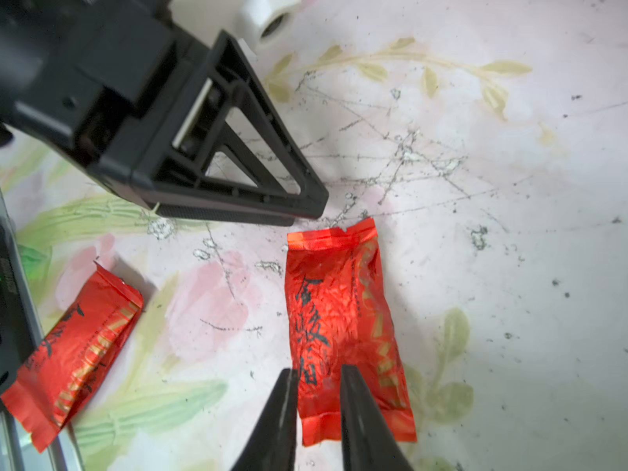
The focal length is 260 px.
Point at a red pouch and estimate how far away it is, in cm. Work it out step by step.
Location: (61, 375)
Opposite edges: (45, 338), (101, 381)
Apparent size = sqrt((101 - 45)**2 + (381 - 338)**2) = 71 px
Physical size ~ 4.5 cm
Depth = focal length * physical size / apparent size = 260 * 4.5 / 71 = 16.5 cm
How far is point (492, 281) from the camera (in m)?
0.14
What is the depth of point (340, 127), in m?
0.20
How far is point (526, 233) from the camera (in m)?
0.14
